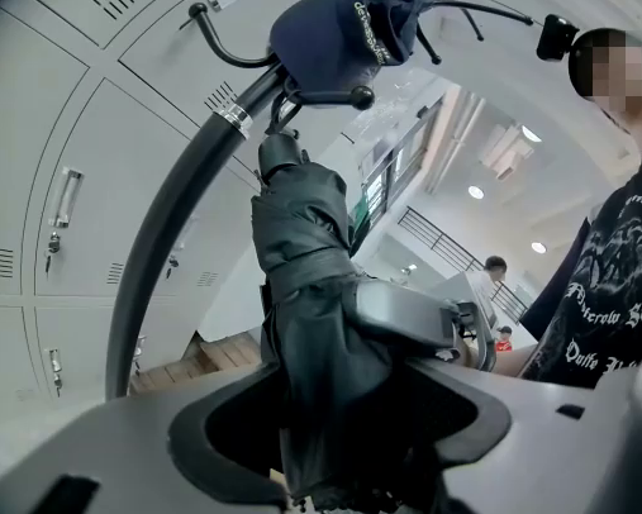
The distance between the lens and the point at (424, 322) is 8.8 centimetres.
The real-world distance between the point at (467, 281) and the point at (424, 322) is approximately 8.3 centimetres.
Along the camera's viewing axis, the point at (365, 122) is 77.1 centimetres out.
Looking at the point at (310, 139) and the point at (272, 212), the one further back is the point at (310, 139).
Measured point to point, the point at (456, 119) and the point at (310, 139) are 489.6 centimetres apart.
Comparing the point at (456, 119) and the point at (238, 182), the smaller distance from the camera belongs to the point at (238, 182).
